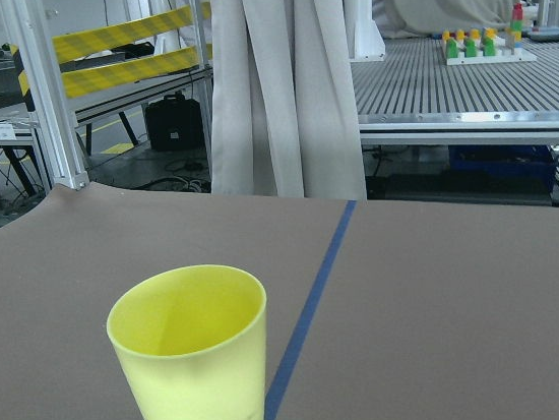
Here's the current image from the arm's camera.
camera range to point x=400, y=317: 37.7 centimetres.
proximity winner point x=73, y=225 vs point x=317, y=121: Point x=73, y=225.
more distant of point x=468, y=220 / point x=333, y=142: Point x=333, y=142.
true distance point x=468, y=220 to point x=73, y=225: 48.3 centimetres.
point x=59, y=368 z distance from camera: 35.8 centimetres.
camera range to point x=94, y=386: 33.7 centimetres.
